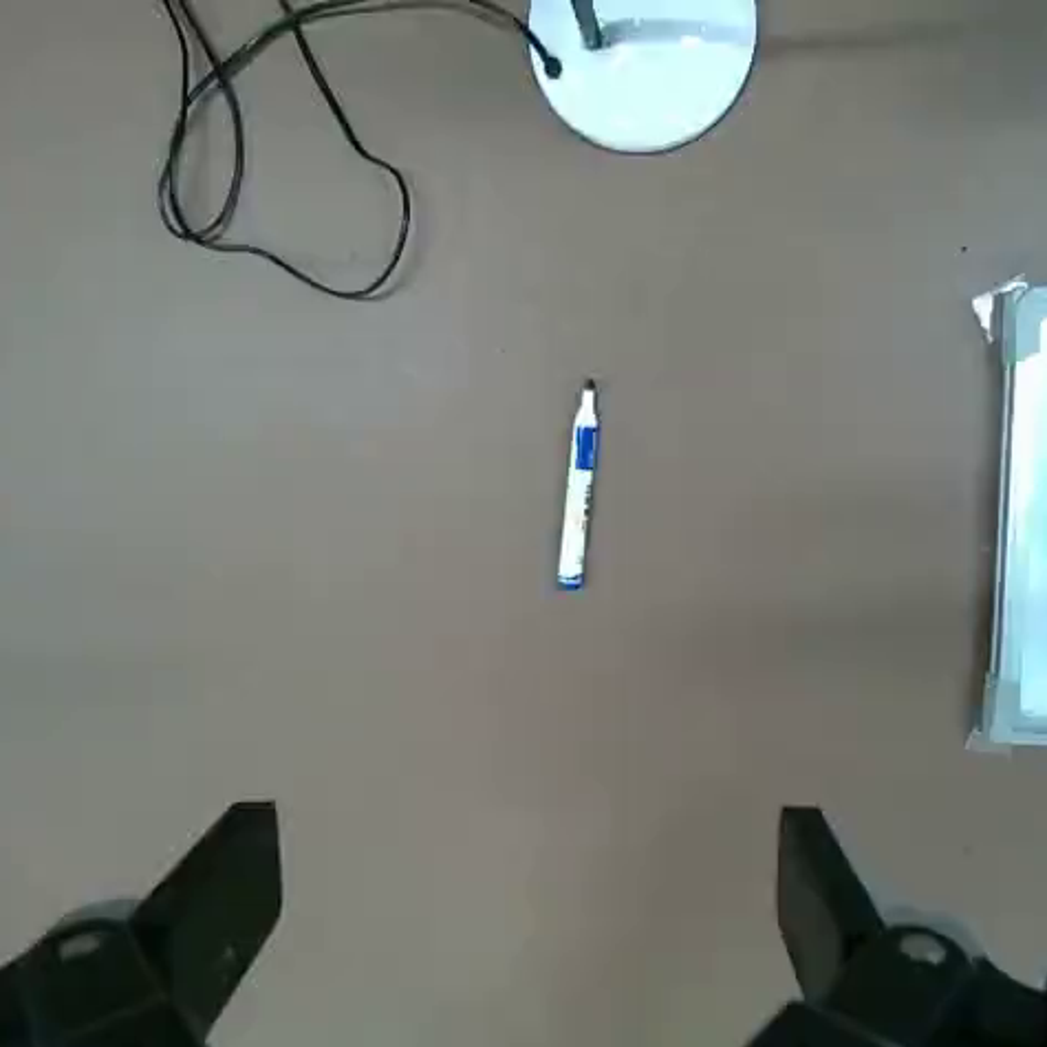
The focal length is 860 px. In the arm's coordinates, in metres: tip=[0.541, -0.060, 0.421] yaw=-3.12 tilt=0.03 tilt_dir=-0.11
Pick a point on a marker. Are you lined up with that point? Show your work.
Marker: at (576, 488)
Where the gripper would land: (594, 539)
Gap right in the image ~ -0.011 m
Gap up in the image ~ 0.035 m
Image right, in the arm's axes = (cos(yaw), sin(yaw)) = (cos(-3.12), sin(-3.12)) = (-1.000, -0.022)
Image up, in the arm's axes = (-sin(yaw), cos(yaw)) = (0.022, -1.000)
Move = gap right * image right + gap up * image up = -0.011 * (-1.000, -0.022) + 0.035 * (0.022, -1.000) = (0.012, -0.035) m
Target = tip + move = (0.541, -0.060) + (0.012, -0.035) = (0.553, -0.095) m
Distance to move = sqrt(0.012**2 + (-0.035)**2) = 0.037 m
Lined up (within 0.02 m)? 0.037 >= 0.02, so no
